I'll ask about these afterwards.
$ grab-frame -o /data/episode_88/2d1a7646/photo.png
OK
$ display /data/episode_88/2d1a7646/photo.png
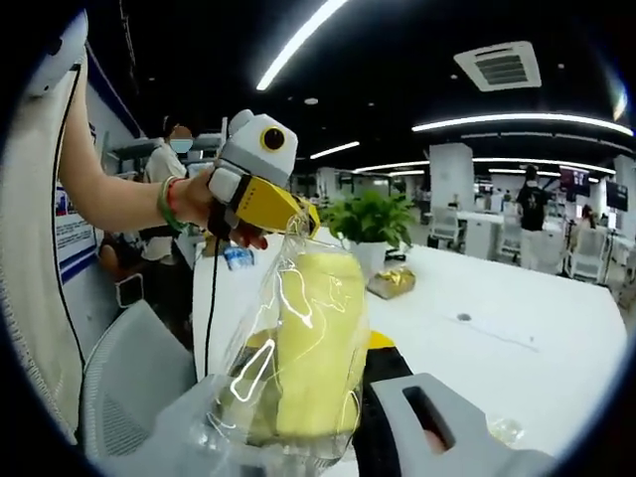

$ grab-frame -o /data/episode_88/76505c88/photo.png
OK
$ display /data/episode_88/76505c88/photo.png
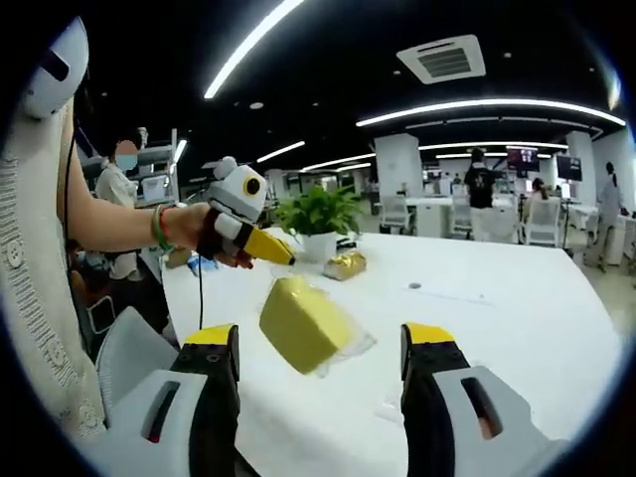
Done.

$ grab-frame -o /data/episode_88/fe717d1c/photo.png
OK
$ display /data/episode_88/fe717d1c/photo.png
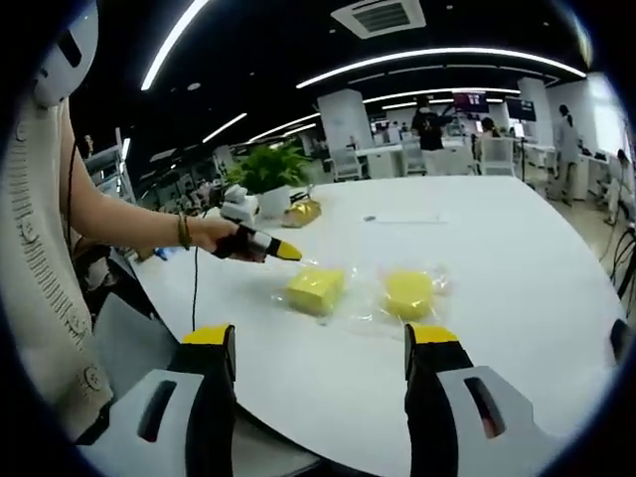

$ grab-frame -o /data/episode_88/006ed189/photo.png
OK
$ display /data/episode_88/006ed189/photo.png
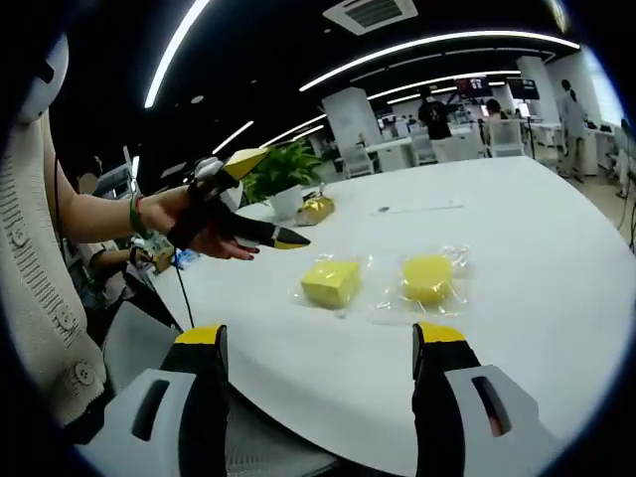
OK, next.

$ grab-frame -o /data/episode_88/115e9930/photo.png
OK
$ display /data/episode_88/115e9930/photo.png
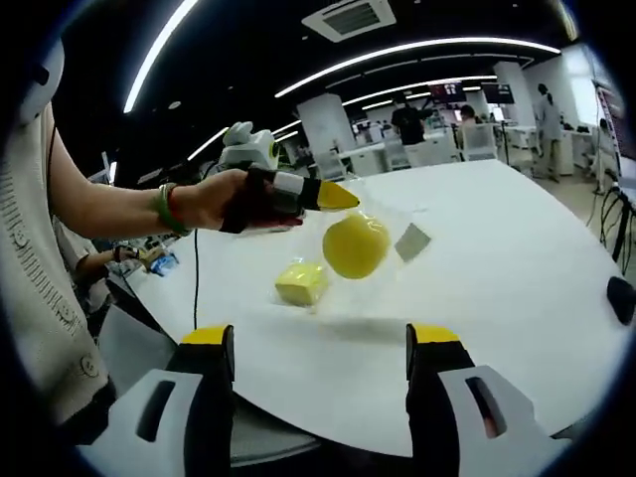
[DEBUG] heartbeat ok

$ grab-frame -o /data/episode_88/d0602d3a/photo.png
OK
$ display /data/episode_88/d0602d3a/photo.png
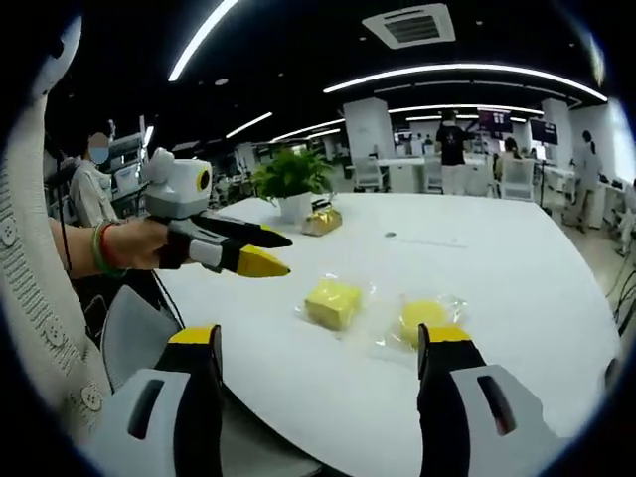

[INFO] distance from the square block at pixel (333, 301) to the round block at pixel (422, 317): 153 millimetres
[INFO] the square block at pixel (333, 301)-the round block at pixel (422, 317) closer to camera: the round block
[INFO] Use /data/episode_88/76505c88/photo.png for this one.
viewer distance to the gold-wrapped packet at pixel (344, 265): 702 millimetres
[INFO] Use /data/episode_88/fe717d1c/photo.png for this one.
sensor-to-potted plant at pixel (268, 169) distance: 813 millimetres
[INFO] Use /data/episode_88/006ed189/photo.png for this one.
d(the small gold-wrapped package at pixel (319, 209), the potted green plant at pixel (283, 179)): 224 millimetres
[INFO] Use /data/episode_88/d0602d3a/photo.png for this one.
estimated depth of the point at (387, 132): 4816 millimetres
